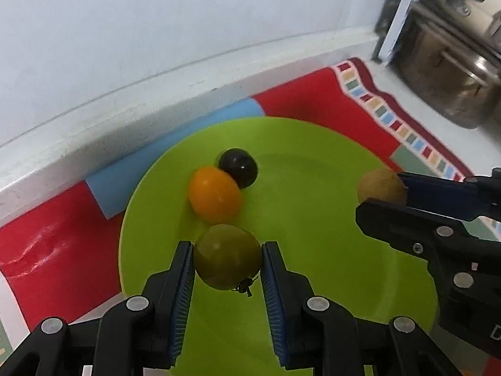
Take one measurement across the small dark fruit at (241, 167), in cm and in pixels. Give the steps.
Physical span ≈ 3.0 cm
Endpoints: (223, 151), (255, 180)
Span in the image = √((255 - 223)² + (180 - 151)²) = 43 px
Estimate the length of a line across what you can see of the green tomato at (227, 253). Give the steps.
Physical span ≈ 2.7 cm
Endpoints: (224, 291), (231, 225)
Span in the image = √((231 - 224)² + (291 - 225)²) = 66 px
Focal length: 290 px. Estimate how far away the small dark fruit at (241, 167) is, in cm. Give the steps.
Distance = focal length · physical span / span in the image = 290 · 3.0 / 43 = 20.2 cm
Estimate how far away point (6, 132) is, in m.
0.136
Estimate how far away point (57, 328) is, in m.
0.062
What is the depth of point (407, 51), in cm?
35.1
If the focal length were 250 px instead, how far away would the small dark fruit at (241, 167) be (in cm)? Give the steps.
Distance = focal length · physical span / span in the image = 250 · 3.0 / 43 = 17.4 cm
